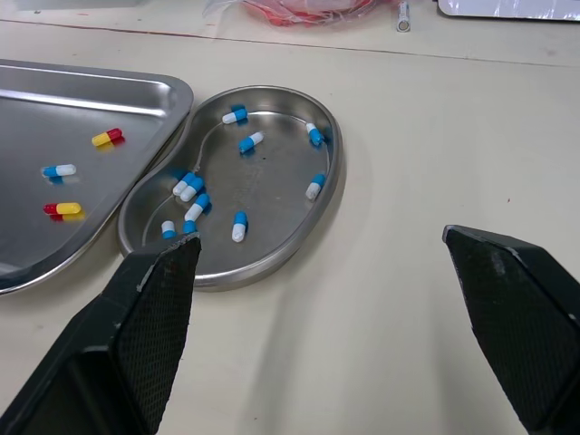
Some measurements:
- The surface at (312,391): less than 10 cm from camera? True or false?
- False
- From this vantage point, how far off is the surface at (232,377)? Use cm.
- 16.1 cm
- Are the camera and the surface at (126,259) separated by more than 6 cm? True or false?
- True
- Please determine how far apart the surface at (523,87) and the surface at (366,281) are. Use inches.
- 9.3 in
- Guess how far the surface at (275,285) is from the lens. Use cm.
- 18.8 cm
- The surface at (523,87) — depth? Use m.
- 0.294 m
